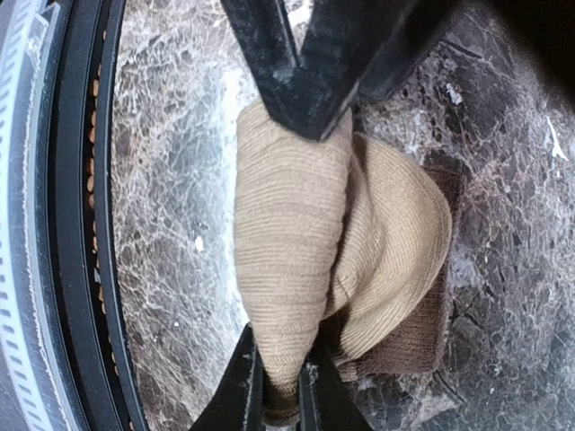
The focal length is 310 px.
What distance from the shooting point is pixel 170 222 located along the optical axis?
108mm

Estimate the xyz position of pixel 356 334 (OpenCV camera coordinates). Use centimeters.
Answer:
(2.2, 3.3, 8.0)

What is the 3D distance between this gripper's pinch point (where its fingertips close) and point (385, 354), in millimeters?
40

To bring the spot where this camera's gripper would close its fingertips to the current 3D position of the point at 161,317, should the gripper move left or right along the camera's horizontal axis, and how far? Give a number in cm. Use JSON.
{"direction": "left", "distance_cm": 4.7}

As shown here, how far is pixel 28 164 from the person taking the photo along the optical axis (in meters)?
0.124

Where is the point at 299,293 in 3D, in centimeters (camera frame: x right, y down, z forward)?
(0.5, 1.7, 6.6)

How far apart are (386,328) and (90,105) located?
0.482 feet

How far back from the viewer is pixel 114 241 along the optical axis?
4.51 inches

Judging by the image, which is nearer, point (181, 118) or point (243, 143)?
point (243, 143)

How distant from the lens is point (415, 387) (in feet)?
0.303

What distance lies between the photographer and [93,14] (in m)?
0.116

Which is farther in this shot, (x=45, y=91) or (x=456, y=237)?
(x=45, y=91)

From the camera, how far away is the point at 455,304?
8.9 centimetres

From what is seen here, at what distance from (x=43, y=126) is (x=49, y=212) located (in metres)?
0.046

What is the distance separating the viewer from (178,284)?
0.109 m

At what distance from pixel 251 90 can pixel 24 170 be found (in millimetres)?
129

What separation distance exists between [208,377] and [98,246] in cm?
7.2

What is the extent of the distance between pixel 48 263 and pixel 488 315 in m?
0.193

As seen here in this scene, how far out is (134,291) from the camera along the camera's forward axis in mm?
113

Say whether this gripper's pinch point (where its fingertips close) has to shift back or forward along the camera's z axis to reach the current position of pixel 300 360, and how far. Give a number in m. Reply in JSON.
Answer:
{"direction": "back", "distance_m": 0.017}

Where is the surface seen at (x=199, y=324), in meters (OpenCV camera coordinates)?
(-0.029, 0.041, 0.108)

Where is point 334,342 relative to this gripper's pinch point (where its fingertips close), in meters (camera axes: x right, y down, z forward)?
(0.015, 0.006, 0.000)

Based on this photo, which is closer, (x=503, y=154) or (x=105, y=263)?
(x=503, y=154)

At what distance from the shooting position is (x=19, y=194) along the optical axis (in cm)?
12.5

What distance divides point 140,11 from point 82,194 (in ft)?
0.289
